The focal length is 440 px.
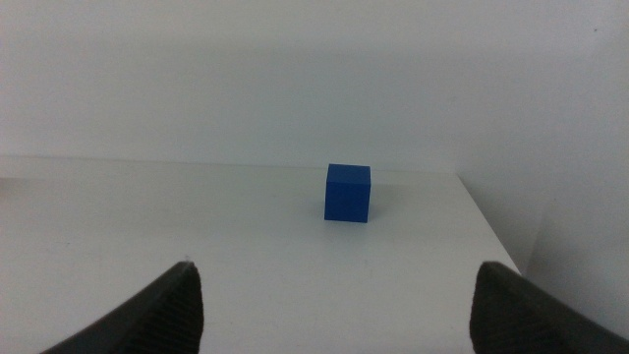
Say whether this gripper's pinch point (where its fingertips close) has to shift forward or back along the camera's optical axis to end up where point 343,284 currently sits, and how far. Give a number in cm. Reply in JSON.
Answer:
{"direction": "forward", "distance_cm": 29.4}

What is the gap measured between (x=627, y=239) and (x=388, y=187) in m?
0.279

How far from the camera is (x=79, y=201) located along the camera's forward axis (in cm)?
54.4

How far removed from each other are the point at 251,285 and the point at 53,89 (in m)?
0.422

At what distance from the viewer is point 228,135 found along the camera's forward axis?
63.7 centimetres

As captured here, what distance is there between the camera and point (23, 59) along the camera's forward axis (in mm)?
594

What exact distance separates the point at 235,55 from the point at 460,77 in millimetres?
302

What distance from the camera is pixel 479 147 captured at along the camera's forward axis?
640 mm

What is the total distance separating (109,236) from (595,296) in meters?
0.584

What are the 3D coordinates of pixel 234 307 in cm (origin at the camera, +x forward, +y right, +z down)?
(38.1, -6.3, 10.9)

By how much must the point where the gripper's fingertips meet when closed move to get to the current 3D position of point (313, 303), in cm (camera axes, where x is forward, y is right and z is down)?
(27.0, -0.3, 7.6)

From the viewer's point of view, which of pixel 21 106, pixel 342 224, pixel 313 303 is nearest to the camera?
pixel 313 303

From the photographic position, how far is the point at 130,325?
0.084 meters

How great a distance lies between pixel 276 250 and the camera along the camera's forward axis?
1.510ft

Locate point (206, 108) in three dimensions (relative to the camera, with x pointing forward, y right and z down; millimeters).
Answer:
(621, -141, -99)

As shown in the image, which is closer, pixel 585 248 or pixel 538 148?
pixel 585 248

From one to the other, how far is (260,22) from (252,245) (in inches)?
11.37

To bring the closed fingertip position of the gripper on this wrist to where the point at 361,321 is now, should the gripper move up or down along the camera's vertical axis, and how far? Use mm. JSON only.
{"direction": "down", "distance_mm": 86}

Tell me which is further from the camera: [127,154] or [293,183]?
[127,154]

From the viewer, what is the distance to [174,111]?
0.623 metres

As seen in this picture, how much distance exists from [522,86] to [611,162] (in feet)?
0.478

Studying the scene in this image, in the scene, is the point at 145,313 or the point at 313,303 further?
the point at 313,303

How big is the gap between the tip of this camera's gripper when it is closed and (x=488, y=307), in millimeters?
38

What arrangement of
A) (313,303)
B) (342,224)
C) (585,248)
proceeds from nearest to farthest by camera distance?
(313,303), (342,224), (585,248)

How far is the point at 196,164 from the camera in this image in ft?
2.139

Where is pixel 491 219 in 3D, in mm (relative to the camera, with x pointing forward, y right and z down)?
(690, 285, 63)

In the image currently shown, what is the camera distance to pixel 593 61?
577 millimetres
